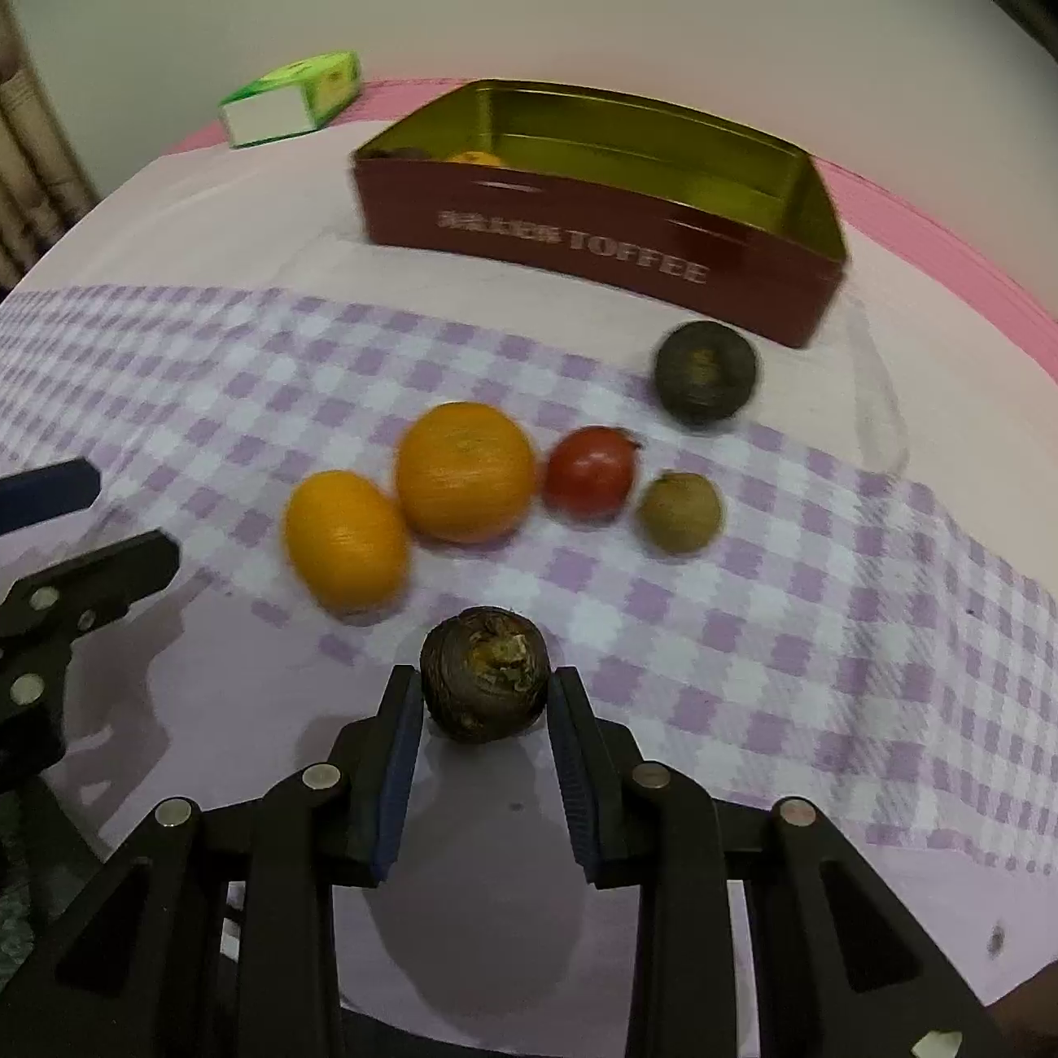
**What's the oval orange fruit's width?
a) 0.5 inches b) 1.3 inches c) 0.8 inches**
b

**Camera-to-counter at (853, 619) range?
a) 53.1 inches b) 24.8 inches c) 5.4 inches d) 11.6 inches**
c

